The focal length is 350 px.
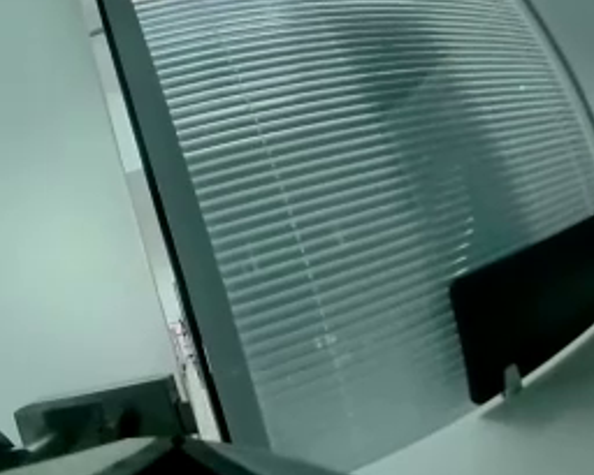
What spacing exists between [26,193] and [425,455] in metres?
0.793

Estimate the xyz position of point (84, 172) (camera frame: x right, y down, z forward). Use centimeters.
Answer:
(-33.4, -11.2, 48.7)

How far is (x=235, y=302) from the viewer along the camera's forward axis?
21.19 inches

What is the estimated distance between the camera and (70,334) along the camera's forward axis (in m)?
0.439

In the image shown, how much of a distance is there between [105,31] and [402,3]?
2.315 ft

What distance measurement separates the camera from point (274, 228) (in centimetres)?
58.6

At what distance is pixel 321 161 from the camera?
64.1cm

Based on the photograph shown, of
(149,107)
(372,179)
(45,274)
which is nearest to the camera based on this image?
(45,274)

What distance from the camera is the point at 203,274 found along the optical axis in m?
0.524

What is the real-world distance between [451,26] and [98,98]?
874 mm

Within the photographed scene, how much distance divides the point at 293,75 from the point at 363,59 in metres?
0.174

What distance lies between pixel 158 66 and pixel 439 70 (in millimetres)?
626

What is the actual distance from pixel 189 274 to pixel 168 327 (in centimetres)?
8.9

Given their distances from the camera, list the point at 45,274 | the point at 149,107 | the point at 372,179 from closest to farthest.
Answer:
the point at 45,274 < the point at 149,107 < the point at 372,179

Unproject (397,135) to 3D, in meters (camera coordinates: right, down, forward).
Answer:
(0.205, -0.200, 0.713)

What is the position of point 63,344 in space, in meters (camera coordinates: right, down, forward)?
(-0.345, 0.165, 0.433)

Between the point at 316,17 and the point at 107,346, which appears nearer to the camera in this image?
the point at 107,346

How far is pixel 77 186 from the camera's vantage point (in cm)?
48.0

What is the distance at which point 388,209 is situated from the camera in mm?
669

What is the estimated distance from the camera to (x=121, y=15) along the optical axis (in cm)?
56.3

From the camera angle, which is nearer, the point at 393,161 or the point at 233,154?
the point at 233,154

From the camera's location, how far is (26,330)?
1.371 feet
